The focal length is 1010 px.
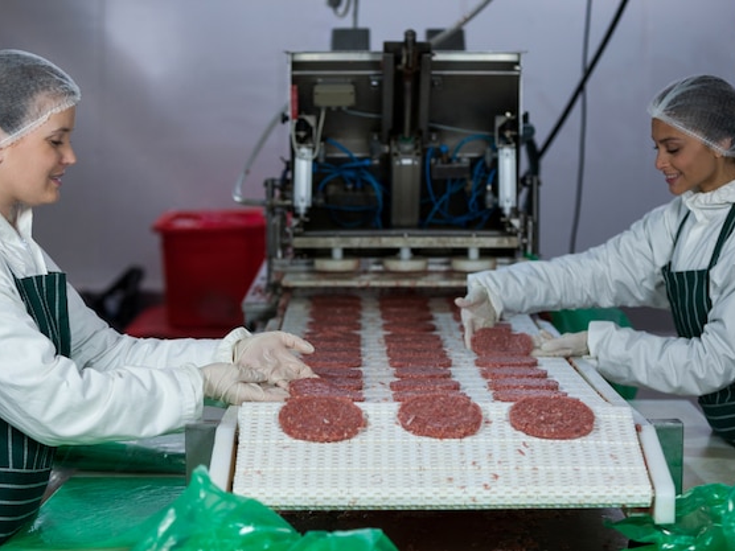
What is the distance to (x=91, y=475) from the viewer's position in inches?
116

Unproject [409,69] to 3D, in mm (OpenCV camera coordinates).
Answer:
(163, -805, 3940)

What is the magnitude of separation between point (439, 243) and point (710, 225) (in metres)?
1.17

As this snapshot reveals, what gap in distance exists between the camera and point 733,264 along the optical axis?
2998mm

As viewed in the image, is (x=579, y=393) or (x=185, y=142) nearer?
(x=579, y=393)

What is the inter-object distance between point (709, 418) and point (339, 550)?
1788 mm

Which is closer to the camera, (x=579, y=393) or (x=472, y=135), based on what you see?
(x=579, y=393)

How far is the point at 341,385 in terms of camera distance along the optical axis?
105 inches

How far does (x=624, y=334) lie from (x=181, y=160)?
4.74m

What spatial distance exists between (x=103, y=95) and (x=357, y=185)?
343 cm

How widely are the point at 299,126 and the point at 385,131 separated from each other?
356 mm

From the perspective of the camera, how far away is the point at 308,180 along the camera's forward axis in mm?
4023

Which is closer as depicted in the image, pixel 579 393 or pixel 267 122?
pixel 579 393

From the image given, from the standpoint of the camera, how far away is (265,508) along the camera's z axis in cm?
197

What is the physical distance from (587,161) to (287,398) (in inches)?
190

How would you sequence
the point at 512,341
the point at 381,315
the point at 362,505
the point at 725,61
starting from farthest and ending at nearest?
the point at 725,61 > the point at 381,315 > the point at 512,341 > the point at 362,505

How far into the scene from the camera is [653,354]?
9.88ft

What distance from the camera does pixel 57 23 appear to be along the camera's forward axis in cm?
705

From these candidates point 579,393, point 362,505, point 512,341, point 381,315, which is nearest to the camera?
point 362,505

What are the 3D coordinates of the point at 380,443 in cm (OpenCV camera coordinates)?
(3, 38, 228)

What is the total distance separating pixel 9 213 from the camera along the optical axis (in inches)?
100

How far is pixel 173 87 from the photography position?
7140mm

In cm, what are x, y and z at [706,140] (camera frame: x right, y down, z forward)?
(106, -42, 314)
